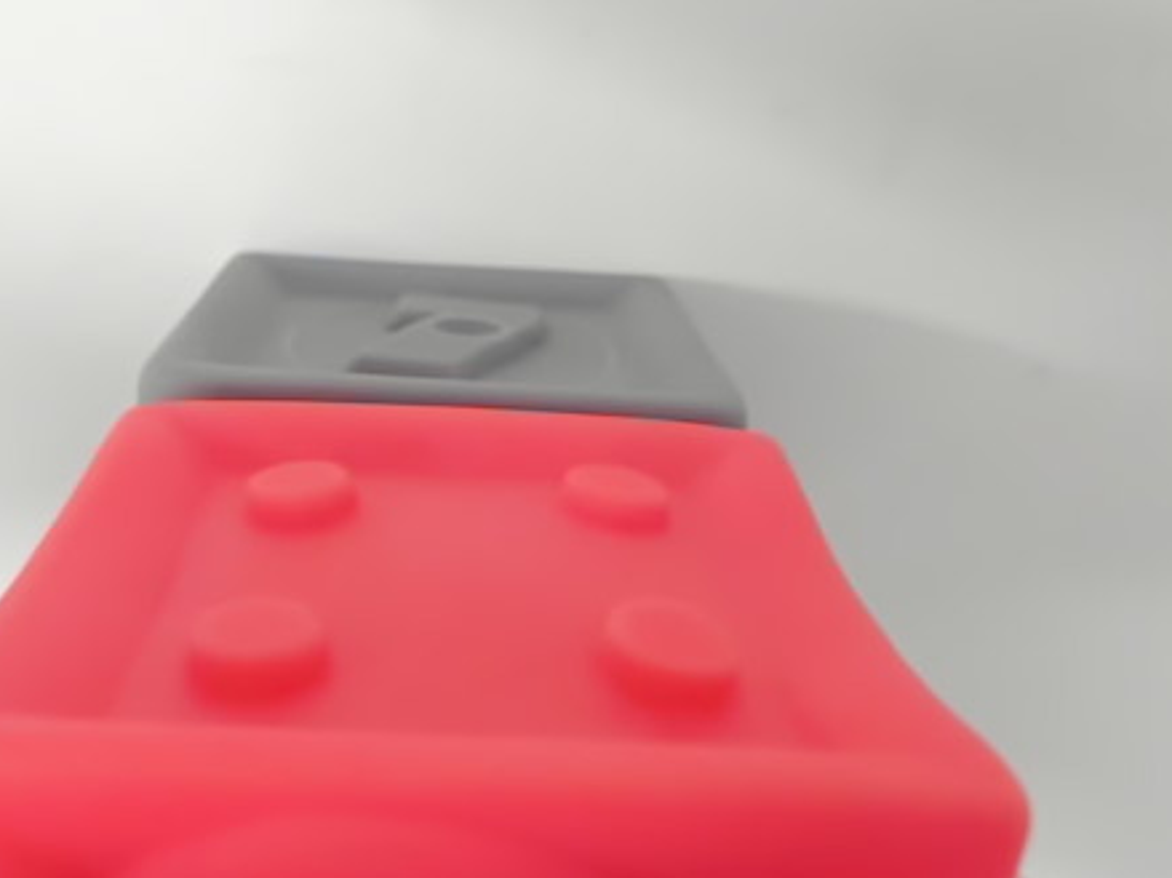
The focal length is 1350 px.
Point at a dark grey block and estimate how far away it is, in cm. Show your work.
Location: (289, 326)
Endpoints: (180, 325), (705, 349)
Size in the image = sqrt((705 - 180)^2 + (349 - 325)^2) = 526 px
Physical size: about 5.7 cm
Distance from the camera = focal length * physical size / size in the image = 1350 * 5.7 / 526 = 14.6 cm
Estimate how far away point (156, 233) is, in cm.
17.0
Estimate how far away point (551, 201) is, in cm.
16.8
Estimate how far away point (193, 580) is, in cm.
8.3
